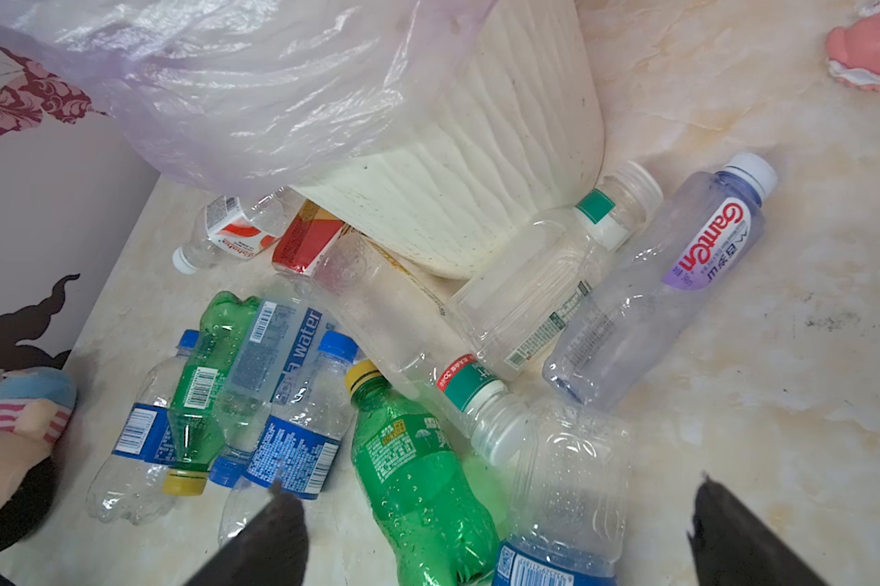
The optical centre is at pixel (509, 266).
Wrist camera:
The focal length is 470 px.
State the position of the small pink toy relative to the fingertips of the gripper as x, y, z values in cm, with the camera axes being x right, y down, z forward.
=> (24.3, -17.0, 20.3)
How far is the green bottle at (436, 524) from the fingertips along the camera's axes (x right, y down, z forward)? Express x, y, z in cm as the signed offset from the fingertips to it.
=> (-3.9, 10.0, 17.9)
